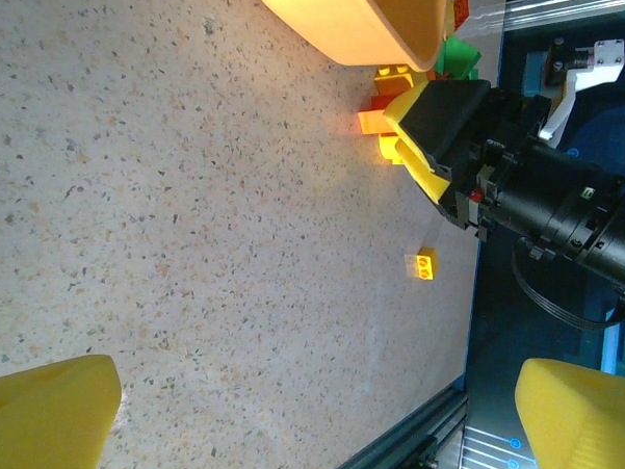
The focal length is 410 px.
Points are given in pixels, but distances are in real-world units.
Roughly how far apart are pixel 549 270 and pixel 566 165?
554mm

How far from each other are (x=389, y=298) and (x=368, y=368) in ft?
0.233

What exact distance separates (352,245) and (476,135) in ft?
0.431

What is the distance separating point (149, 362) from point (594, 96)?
2.709ft

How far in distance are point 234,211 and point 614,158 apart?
28.54 inches

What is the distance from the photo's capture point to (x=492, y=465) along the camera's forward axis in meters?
0.727

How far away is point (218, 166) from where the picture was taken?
20.7cm

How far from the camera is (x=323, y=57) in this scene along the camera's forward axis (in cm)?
27.4

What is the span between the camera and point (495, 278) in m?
0.757

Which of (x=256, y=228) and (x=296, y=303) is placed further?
(x=296, y=303)

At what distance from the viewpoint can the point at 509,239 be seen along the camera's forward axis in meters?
0.751

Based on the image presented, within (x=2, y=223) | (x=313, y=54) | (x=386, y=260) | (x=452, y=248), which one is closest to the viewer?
(x=2, y=223)

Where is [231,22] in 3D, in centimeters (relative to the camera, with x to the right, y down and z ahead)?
(-4.1, -10.8, 20.4)

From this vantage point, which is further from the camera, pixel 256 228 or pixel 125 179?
pixel 256 228

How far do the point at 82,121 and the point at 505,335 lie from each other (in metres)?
0.769

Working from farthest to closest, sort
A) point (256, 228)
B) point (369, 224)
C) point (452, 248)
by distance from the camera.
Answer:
point (452, 248)
point (369, 224)
point (256, 228)

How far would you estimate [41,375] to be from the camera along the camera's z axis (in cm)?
7.9

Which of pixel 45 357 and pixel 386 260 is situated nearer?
pixel 45 357

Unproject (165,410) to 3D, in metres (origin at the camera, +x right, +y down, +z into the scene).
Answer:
(-0.070, 0.084, 0.193)

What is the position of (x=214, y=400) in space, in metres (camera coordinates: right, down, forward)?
(-0.053, 0.090, 0.219)

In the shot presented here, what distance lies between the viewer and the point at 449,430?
2.168ft

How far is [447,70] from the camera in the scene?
1.275ft

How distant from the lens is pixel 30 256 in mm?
140
